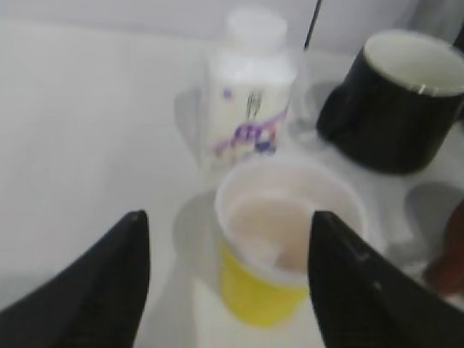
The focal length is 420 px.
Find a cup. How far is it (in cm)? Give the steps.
Location: (389, 117)
Edge pixels: (360, 163), (432, 38)
Span in pixels = √((432 - 360)² + (163 - 38)²) = 144 px
Real span ≈ 11.4 cm
Distance = focal length · real span / span in pixels = 420 · 11.4 / 144 = 33.2 cm
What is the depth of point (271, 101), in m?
0.270
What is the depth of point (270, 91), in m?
0.264
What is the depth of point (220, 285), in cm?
25.0
